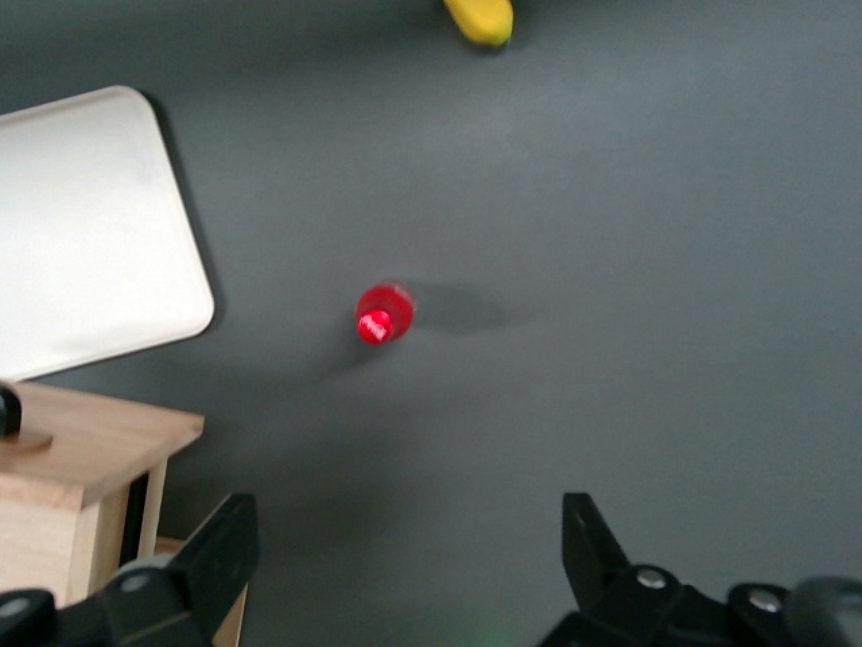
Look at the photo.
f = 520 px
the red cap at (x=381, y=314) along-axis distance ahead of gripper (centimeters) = 26.2
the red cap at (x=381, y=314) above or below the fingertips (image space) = above
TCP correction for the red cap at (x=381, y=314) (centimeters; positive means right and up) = [-3.5, 2.8]
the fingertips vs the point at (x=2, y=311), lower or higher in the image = lower
